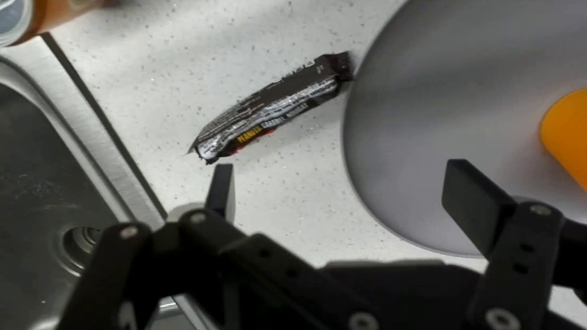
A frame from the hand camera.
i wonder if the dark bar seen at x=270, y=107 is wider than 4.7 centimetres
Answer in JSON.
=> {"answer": false}
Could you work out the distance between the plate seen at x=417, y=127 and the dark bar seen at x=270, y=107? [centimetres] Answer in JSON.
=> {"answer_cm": 11.8}
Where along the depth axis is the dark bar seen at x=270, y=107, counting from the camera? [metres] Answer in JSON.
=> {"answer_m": 0.272}
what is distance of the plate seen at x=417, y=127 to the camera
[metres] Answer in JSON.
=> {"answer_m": 0.301}
